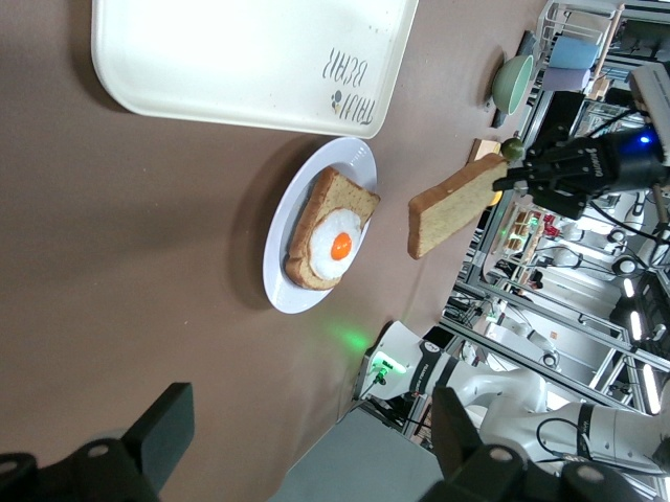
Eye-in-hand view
The side offset from the fingertips to the tray at pixel <147, 84> works out to 11.4 centimetres to the left.
Aligning the fingers with the tray at pixel <147, 84>, as seen in the wrist camera, takes a vertical move of 16.4 centimetres up.
For the fingertips to be even with the tray at pixel <147, 84>, the arm must advance 11.1 centimetres.
